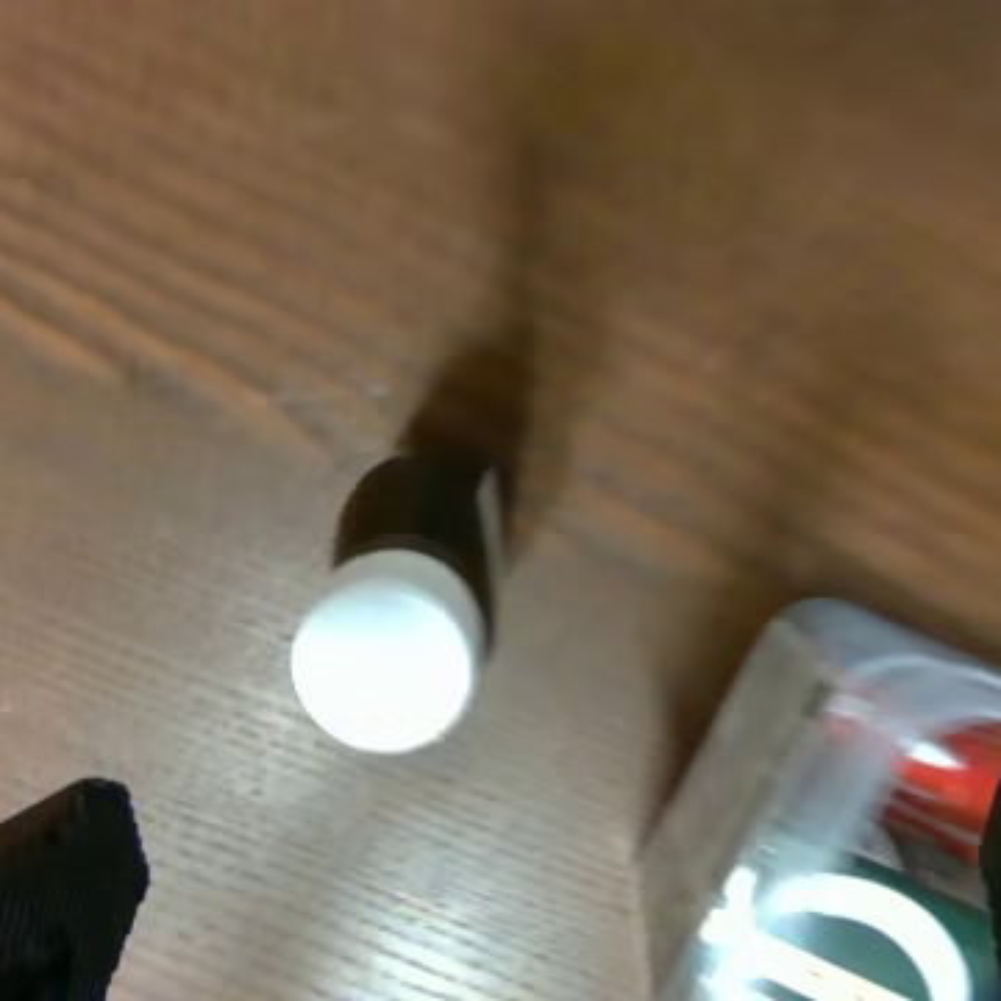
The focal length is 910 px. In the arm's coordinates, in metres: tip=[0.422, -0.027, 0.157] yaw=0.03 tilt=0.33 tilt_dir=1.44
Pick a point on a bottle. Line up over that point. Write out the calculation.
Bottle: at (401, 621)
Spot straight below the gripper: (504, 547)
Error right in the picture ≈ -0.019 m
Error up in the picture ≈ 0.008 m, after correcting for the viewing angle (in raw pixels, the point is below the landing spot)
Picture right, in the arm's axes = (cos(yaw), sin(yaw)) = (cos(0.03), sin(0.03)) = (1.000, 0.030)
Picture up, in the arm's axes = (-sin(yaw), cos(yaw)) = (-0.030, 1.000)
Move = error right · picture right + error up · picture up = -0.019 · (1.000, 0.030) + 0.008 · (-0.030, 1.000) = (-0.019, 0.007) m
New position = tip + move = (0.422, -0.027) + (-0.019, 0.007) = (0.403, -0.020) m
Length of the move = √((-0.019)² + 0.007²) = 0.02025 m
Lined up already (within 0.02 m)? 0.02025 ≥ 0.02, so no
